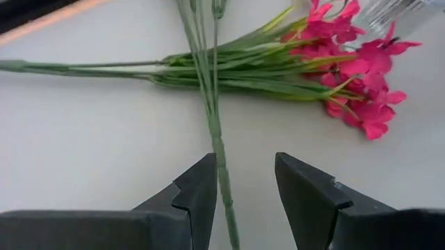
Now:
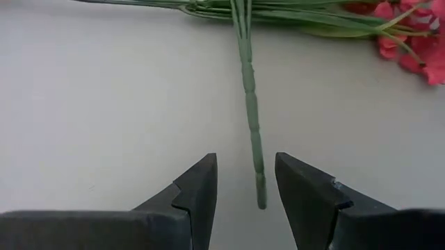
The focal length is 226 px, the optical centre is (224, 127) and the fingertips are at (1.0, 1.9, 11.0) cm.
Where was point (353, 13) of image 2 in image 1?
[304, 81]
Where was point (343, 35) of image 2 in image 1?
[297, 99]
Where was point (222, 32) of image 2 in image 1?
[186, 97]
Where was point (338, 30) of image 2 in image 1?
[293, 94]
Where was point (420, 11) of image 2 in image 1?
[355, 81]
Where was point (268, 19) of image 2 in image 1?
[232, 87]
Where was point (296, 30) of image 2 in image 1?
[256, 94]
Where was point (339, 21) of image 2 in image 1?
[293, 88]
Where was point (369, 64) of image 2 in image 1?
[320, 120]
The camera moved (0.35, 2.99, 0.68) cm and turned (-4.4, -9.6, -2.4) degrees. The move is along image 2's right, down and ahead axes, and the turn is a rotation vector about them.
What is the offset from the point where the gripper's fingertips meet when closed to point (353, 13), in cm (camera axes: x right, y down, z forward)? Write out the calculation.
In image 1: (304, 81)
Lens distortion: small
With the camera's turn undone = (304, 81) rotated by (4.4, 9.6, 2.4) degrees = (354, 63)
Shift in y = 63 − 13 = 50 px
Pixels from centre = 63 − 127 = -64 px
Depth = (focal length × move down − pixels from centre × move ahead) / shift = (226 × 2.99 − (-64) × 0.68) / 50 = (675.74 − (-43.52)) / 50 = 719.26 / 50 = 14.4 cm
Right of the camera ≈ 8.3 cm
Down from the camera ≈ -7.4 cm
Offset = (right, down, depth) − fingertips = (8.3, -7.4, 14.4) − (1.0, 1.9, 11.0) = (7.3, -9.3, 3.4) cm
If I closed now, would that point be between the fingertips? no
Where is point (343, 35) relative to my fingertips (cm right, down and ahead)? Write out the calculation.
In image 1: (297, 99)
Lens distortion: small
With the camera's turn undone = (297, 99) rotated by (4.4, 9.6, 2.4) degrees = (345, 83)
Shift in y = 83 − 35 = 48 px
Pixels from centre = 83 − 127 = -44 px
Depth = (focal length × move down − pixels from centre × move ahead) / shift = (226 × 2.99 − (-44) × 0.68) / 48 = (675.74 − (-29.92)) / 48 = 705.66 / 48 = 14.7 cm
Right of the camera ≈ 7.9 cm
Down from the camera ≈ -6.1 cm
Offset = (right, down, depth) − fingertips = (7.9, -6.1, 14.7) − (1.0, 1.9, 11.0) = (6.9, -8.0, 3.7) cm
If I closed now, would that point be between the fingertips? no
